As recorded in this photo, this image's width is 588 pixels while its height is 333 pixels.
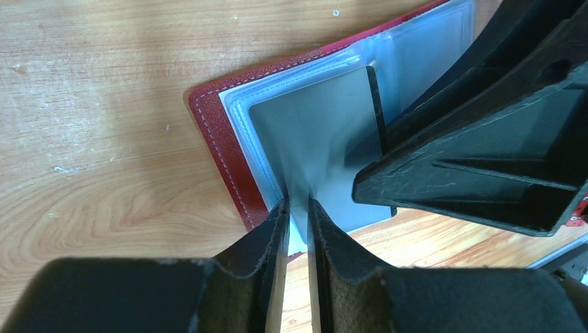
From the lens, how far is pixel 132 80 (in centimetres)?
10.8

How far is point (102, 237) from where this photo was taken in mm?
122

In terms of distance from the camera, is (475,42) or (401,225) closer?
(475,42)

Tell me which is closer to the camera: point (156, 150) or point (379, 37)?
point (156, 150)

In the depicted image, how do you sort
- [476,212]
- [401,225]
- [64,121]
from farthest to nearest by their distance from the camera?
[401,225] → [476,212] → [64,121]

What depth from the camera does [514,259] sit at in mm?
314

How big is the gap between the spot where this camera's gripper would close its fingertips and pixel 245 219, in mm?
26

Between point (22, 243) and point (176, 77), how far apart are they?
8.4cm

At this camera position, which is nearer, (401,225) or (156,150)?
(156,150)

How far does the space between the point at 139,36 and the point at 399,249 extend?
20.0 centimetres

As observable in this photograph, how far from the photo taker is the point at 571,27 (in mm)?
91

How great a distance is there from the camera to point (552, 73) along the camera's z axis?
92 millimetres

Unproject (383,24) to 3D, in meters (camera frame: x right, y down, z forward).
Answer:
(0.041, -0.070, 0.143)

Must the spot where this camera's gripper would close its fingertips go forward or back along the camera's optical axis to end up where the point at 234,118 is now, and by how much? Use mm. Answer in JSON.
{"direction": "back", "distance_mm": 25}

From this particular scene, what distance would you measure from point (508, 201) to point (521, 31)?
68 mm

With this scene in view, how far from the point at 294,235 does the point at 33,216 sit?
108 mm

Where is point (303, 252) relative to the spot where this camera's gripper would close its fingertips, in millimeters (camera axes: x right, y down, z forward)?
(4, 30, 21)

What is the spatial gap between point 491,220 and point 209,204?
122 mm

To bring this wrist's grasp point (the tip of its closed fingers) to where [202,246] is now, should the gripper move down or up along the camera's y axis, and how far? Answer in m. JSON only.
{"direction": "down", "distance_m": 0.020}

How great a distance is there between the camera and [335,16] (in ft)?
0.442

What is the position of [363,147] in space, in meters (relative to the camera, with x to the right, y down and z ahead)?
(0.032, -0.011, 0.150)

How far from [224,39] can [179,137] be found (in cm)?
4.3

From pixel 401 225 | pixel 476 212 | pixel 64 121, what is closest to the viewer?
pixel 64 121

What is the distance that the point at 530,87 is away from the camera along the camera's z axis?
0.309ft

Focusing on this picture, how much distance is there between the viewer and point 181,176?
128 millimetres

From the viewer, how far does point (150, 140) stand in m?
0.118

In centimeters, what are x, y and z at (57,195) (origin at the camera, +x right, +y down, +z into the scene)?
(-9.0, 1.0, 11.0)
